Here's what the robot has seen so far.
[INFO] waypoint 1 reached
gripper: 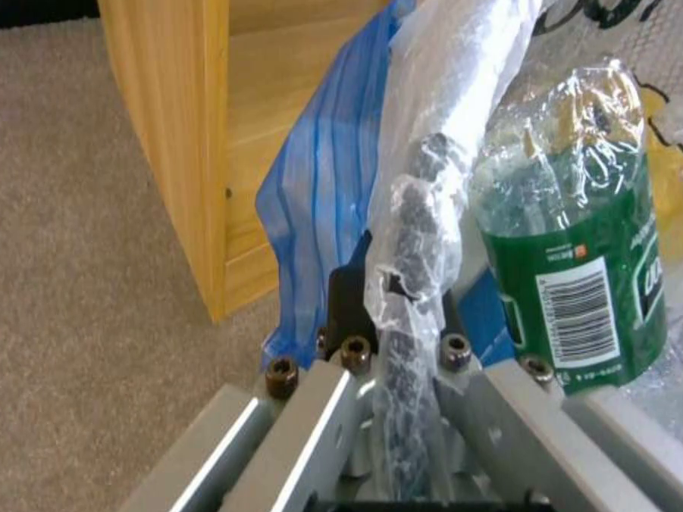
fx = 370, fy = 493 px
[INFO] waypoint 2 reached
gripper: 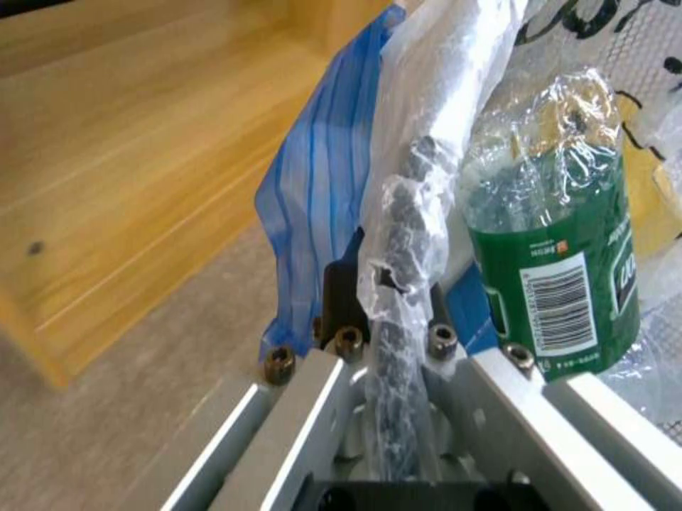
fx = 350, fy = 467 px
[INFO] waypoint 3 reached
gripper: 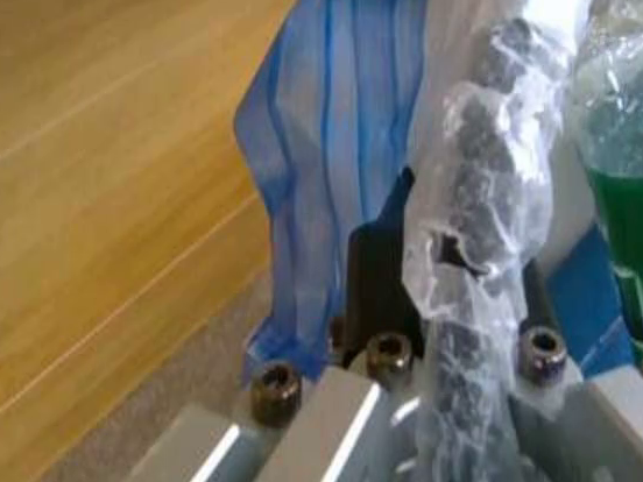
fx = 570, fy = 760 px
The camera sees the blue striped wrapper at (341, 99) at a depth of 17.5 centimeters.
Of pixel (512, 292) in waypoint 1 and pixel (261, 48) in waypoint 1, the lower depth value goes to pixel (512, 292) in waypoint 1.
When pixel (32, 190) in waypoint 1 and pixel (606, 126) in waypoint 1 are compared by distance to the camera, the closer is pixel (606, 126) in waypoint 1.
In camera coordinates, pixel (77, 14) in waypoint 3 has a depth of 44.9 centimeters.
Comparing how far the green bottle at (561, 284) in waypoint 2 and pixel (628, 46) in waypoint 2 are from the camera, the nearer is the green bottle at (561, 284) in waypoint 2.
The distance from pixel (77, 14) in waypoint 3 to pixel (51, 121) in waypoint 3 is 8.2 centimeters.
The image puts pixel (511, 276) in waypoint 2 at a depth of 14.0 centimeters.
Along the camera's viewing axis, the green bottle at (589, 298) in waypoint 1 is 13.1 centimeters out.
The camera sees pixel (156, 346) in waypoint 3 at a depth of 41.3 centimeters.
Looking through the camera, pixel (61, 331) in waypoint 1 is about 40.5 centimeters away.
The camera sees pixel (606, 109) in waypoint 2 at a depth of 13.3 centimeters.
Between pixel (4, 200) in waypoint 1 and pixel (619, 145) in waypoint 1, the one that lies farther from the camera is pixel (4, 200) in waypoint 1.
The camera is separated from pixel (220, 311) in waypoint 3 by 45.0 centimeters.
